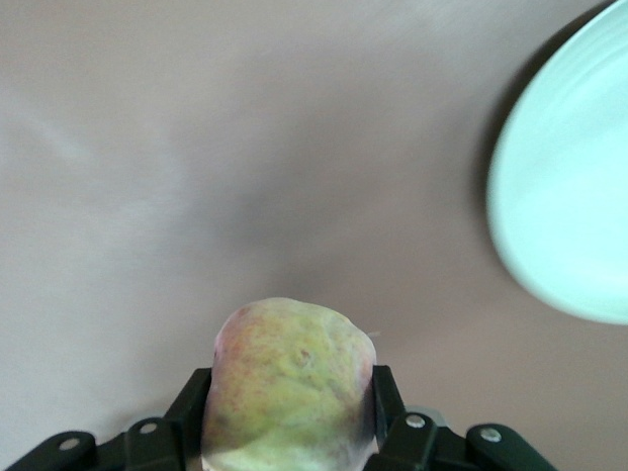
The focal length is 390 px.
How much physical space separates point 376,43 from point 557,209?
0.562ft

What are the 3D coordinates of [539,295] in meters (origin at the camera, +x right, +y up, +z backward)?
(0.180, -0.048, -0.307)

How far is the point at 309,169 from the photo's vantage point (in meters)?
0.294

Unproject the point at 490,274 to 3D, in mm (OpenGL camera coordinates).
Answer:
(141, -31, -308)

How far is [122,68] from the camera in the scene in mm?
283

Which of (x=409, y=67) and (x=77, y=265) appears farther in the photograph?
(x=77, y=265)

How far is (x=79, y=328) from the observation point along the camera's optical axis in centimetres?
40.2

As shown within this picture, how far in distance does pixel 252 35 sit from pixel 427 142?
13.9 cm

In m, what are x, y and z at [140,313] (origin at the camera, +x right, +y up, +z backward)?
(-0.170, -0.077, -0.382)

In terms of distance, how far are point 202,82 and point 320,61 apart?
0.085 meters

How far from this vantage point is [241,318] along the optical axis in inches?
5.72

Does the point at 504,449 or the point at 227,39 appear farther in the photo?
the point at 227,39

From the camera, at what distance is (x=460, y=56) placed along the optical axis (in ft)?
0.811

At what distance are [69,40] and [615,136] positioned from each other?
0.380m

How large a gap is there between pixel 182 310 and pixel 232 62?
0.227m

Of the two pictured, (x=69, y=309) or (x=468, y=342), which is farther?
(x=69, y=309)

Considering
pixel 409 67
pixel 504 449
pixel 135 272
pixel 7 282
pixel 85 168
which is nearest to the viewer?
pixel 504 449

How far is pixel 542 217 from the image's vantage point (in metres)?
0.277

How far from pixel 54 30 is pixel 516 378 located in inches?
18.25

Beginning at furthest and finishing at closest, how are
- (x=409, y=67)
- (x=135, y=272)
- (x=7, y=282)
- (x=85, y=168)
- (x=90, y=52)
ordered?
(x=7, y=282) > (x=135, y=272) > (x=85, y=168) > (x=90, y=52) > (x=409, y=67)

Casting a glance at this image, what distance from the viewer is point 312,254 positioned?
0.324 m

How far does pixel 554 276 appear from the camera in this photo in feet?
0.939

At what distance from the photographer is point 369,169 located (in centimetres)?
28.7
